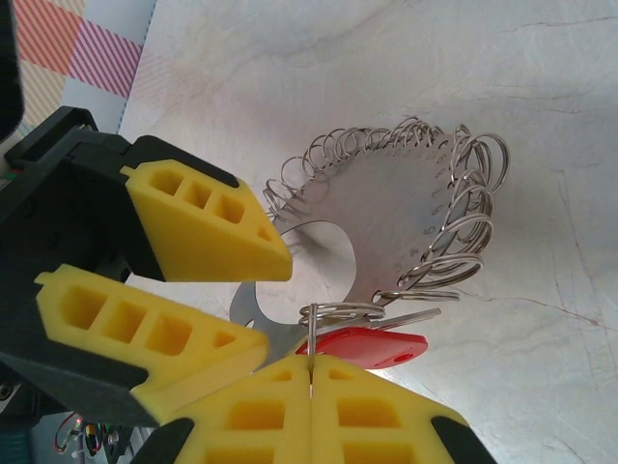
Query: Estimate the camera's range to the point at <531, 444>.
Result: 14.2cm
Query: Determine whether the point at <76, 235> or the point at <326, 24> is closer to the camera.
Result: the point at <76, 235>
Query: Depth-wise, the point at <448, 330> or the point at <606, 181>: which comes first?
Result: the point at <606, 181>
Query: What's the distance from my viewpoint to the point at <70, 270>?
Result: 10.4cm
